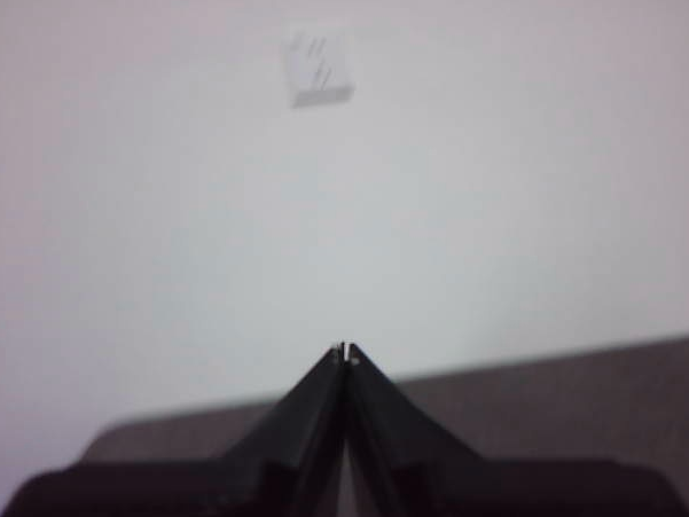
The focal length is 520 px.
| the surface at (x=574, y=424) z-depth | 69 cm |
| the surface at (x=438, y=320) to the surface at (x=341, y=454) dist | 72 cm |
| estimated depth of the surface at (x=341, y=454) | 15 cm |
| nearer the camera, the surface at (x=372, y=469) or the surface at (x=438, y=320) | the surface at (x=372, y=469) |
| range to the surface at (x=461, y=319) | 85 cm |
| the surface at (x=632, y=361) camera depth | 82 cm |
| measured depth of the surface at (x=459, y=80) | 78 cm |
